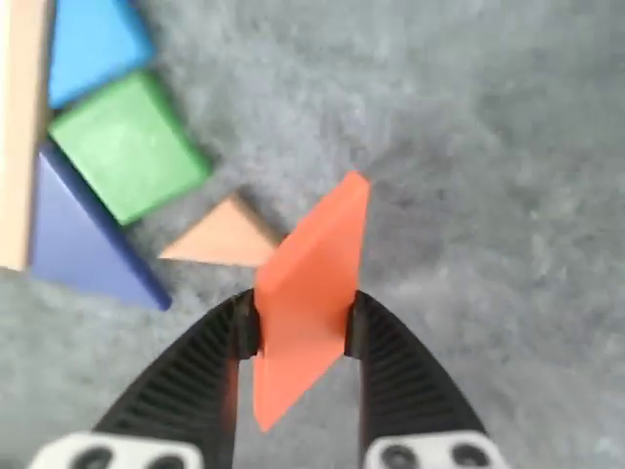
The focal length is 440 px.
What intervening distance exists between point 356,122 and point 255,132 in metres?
0.03

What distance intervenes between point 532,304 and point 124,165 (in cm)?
14.9

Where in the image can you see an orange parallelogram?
(311,287)

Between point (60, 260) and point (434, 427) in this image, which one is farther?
point (60, 260)

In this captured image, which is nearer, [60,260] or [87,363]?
[60,260]

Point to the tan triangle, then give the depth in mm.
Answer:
(223,239), 147 mm

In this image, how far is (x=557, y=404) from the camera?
0.18 meters

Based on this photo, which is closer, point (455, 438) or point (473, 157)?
point (455, 438)

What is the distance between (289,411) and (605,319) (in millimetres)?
130

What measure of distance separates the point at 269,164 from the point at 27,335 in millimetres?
120

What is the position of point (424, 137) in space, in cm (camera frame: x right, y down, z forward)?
(3.2, -3.1, 13.8)

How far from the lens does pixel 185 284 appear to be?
16.2 centimetres

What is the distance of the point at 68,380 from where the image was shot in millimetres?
182

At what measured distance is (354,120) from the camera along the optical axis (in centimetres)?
13.6

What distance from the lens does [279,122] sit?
13.7 cm

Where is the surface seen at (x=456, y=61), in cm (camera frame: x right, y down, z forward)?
(3.9, -5.0, 12.8)

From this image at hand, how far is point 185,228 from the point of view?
15.3cm

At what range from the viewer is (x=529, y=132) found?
137 millimetres

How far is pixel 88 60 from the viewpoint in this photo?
0.12 meters
